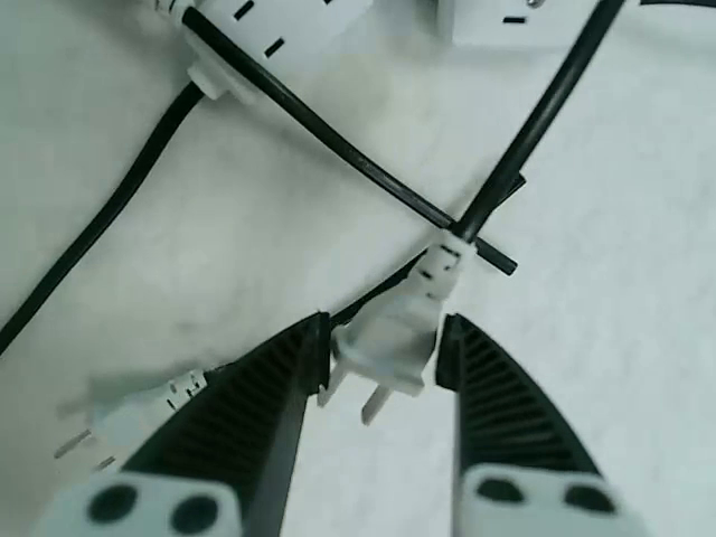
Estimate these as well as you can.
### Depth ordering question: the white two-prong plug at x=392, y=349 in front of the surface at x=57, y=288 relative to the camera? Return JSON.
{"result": true}

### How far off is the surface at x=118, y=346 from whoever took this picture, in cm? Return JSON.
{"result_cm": 17.7}

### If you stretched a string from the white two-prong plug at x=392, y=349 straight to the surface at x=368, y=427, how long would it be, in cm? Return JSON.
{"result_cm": 7.7}

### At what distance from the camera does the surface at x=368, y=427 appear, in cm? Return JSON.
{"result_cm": 18.9}

